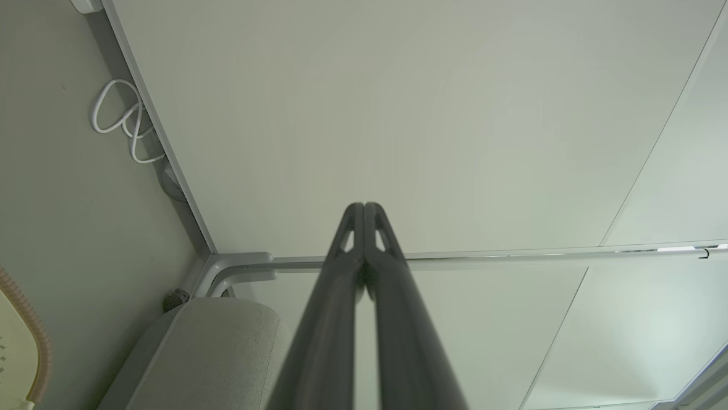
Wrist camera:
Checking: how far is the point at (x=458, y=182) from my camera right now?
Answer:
around 760 millimeters
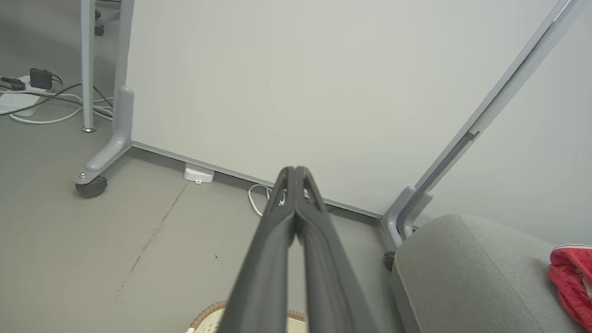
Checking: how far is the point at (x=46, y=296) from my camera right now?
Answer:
around 441 millimeters
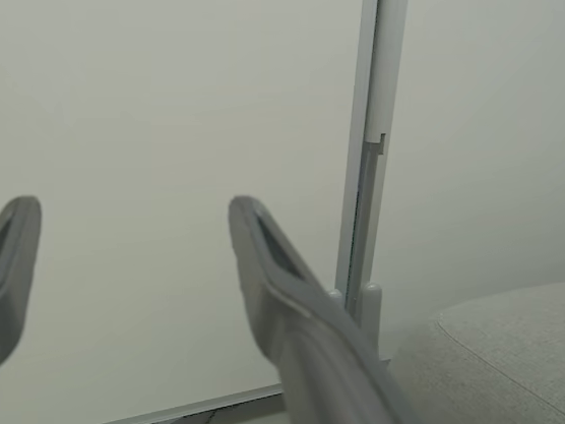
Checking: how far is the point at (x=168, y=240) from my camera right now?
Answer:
around 713 millimeters
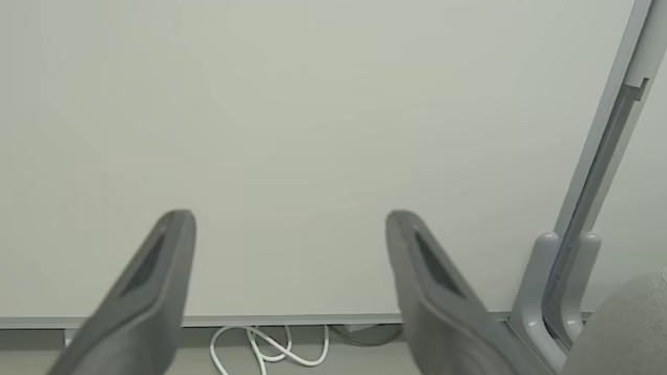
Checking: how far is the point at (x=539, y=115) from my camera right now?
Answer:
around 761 millimeters
